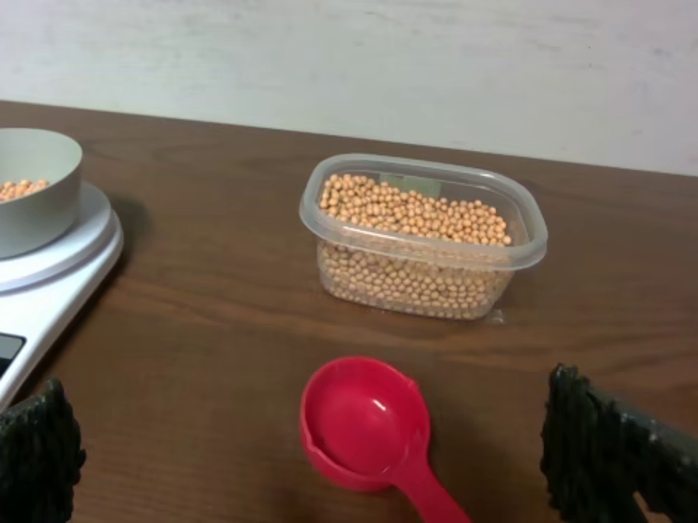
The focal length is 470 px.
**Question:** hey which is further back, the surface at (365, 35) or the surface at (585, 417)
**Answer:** The surface at (365, 35).

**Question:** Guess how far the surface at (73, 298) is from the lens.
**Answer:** About 28 cm.

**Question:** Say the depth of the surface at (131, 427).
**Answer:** About 24 cm.

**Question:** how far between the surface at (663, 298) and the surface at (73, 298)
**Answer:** About 43 cm.

